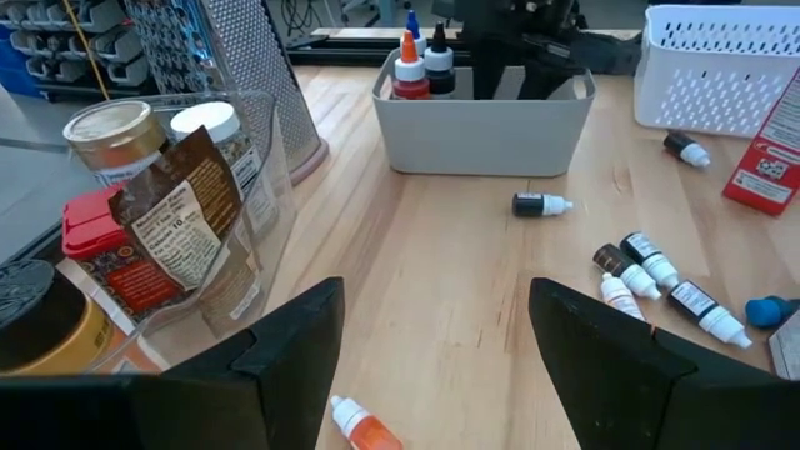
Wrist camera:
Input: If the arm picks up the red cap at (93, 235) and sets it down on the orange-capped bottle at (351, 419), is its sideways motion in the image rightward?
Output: Yes
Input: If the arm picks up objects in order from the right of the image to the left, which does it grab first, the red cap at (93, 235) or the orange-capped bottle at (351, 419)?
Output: The orange-capped bottle
